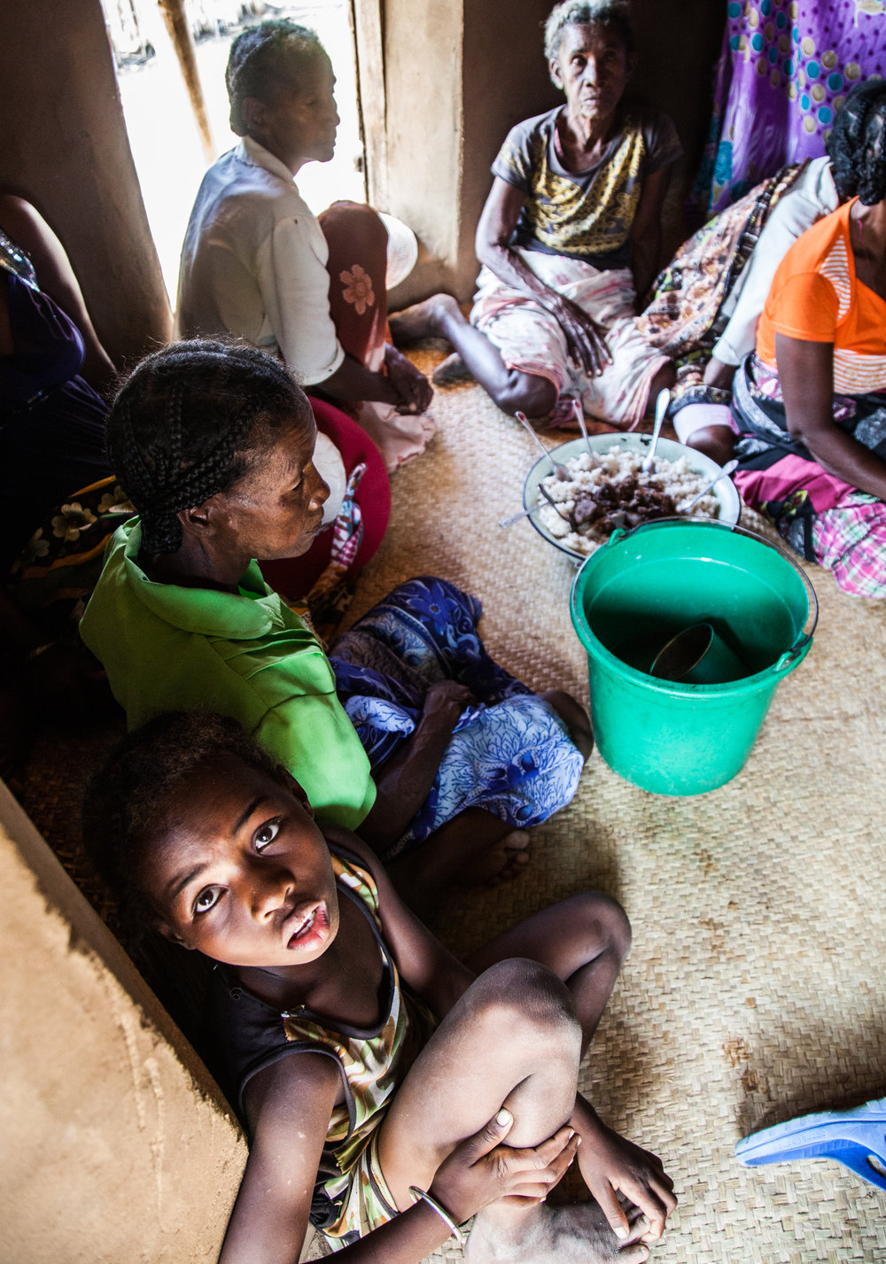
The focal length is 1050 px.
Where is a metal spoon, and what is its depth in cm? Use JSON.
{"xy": [656, 430], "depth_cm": 176.2}
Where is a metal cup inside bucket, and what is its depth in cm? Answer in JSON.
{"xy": [698, 659], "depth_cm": 144.8}
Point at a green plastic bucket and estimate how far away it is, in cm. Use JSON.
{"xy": [667, 606], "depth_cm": 152.2}
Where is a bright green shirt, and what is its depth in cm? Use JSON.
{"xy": [229, 670], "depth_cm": 108.0}
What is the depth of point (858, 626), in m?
1.714
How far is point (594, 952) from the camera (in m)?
1.259
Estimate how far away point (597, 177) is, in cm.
212.6
